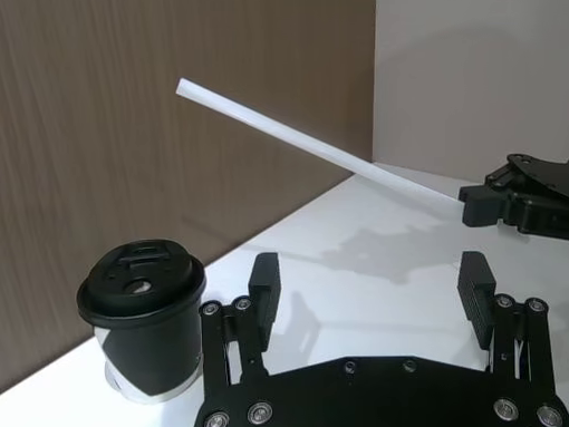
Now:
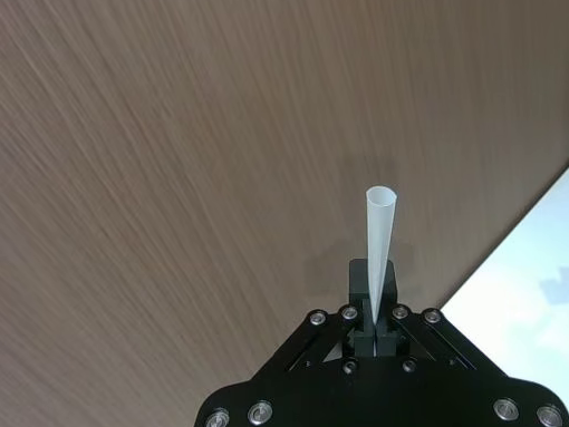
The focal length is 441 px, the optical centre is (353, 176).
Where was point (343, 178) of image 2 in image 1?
[142, 84]
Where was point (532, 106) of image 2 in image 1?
[318, 108]
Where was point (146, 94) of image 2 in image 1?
out of view
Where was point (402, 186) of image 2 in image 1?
[196, 119]
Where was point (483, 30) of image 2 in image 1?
[277, 23]
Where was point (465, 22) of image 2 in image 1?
[263, 10]
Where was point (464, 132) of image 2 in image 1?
[257, 99]
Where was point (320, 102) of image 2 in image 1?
[131, 8]
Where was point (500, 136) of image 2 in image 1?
[289, 119]
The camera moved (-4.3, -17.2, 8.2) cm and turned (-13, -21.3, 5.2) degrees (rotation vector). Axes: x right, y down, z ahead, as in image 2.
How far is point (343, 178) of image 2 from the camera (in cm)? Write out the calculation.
Same point in image 1: (142, 84)
Lens distortion: small
With the camera's turn undone = (142, 84) rotated by (13, 21.3, -5.2) degrees = (302, 0)
Disparity in y = 0 - 178 = -178 px
Pixels from centre = 0 - 176 = -176 px
Depth = (focal length * move down - pixels from centre * move ahead) / disparity = (441 * (-17.2) - (-176) * 8.2) / (-178) = (-7585.2 - (-1443.2)) / (-178) = -6142 / (-178) = 34.5 cm
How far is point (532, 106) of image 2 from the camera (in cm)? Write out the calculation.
Same point in image 1: (318, 108)
Lens distortion: small
With the camera's turn undone = (318, 108) rotated by (13, 21.3, -5.2) degrees = (478, -10)
Disparity in y = -10 - 106 = -116 px
Pixels from centre = -10 - 176 = -186 px
Depth = (focal length * move down - pixels from centre * move ahead) / disparity = (441 * (-17.2) - (-186) * 8.2) / (-116) = (-7585.2 - (-1525.2)) / (-116) = -6060 / (-116) = 52.2 cm
